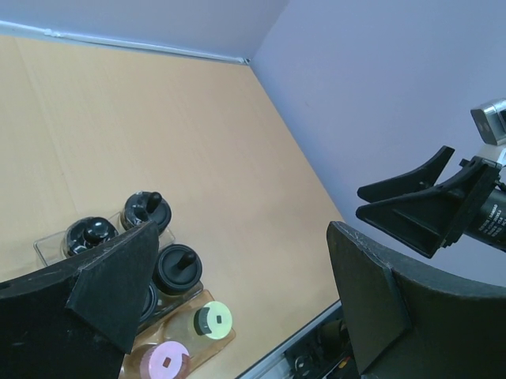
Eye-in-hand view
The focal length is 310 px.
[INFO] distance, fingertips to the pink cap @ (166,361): 25.7 cm
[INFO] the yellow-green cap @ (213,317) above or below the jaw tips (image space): below
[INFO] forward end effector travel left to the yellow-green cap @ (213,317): 4.2 cm
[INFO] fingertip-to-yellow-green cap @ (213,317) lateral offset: left: 4.6 cm
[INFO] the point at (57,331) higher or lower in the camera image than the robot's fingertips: lower
